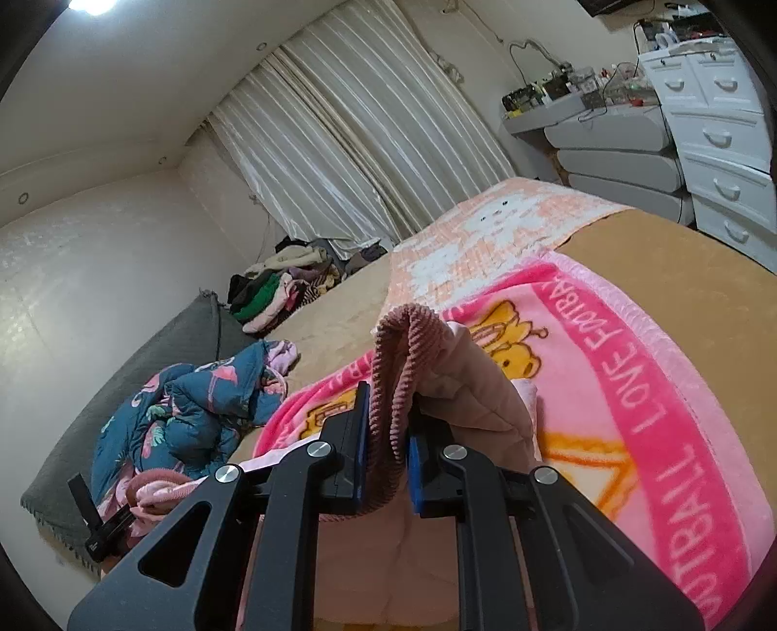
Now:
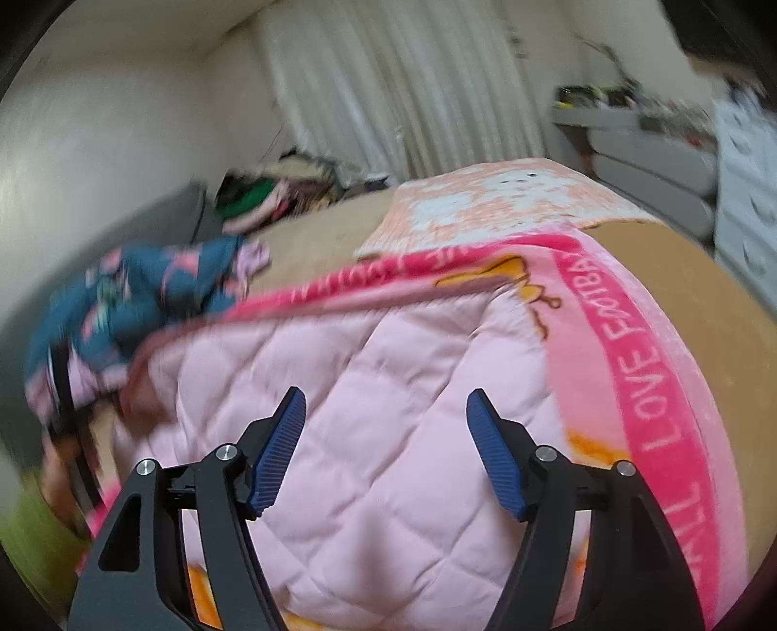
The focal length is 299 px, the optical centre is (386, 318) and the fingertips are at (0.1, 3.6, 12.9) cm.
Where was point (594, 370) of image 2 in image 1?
[583, 381]
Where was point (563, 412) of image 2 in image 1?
[561, 423]
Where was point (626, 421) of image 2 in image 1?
[615, 414]
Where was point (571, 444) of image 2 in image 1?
[573, 445]
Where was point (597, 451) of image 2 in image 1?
[594, 445]
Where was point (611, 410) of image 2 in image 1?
[601, 410]
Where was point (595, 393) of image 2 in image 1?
[586, 400]
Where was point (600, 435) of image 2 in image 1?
[595, 432]
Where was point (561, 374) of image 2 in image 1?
[556, 394]
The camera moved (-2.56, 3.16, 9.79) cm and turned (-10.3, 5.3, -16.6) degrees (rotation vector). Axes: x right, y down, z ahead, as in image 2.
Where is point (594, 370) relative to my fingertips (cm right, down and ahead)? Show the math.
Match in image 1: (583, 381)
Lens distortion: too large to triangulate
Depth ~ 26.7 cm
Right of the camera ~ 22.9 cm
Down from the camera ~ 5.6 cm
From the fingertips = (right, down, depth) - fingertips = (22.9, 5.6, 26.7) - (0.1, 3.6, 12.9) = (22.8, 2.0, 13.8) cm
Between the fingers? no
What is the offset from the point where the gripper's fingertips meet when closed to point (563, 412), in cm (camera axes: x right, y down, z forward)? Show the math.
Match in image 1: (561, 423)
Lens distortion: large, but it has little effect on this depth
Corrected for the turn = (561, 423) rotated by (10.3, -5.3, 16.6) degrees = (492, 400)
Disparity in x = 492 - 563 = -71 px
Pixels from centre = 492 - 386 = 106 px
Depth = (focal length * move right - pixels from centre * move ahead) / disparity = (299 * (-2.56) - 106 * 9.79) / (-71) = (-765.44 - 1037.74) / (-71) = -1803.18 / (-71) = 25.4 cm
Right of the camera ~ 17.9 cm
Down from the camera ~ 9.5 cm
From the fingertips = (right, down, depth) - fingertips = (17.9, 9.5, 25.4) - (0.1, 3.6, 12.9) = (17.8, 5.9, 12.5) cm
Between the fingers? no
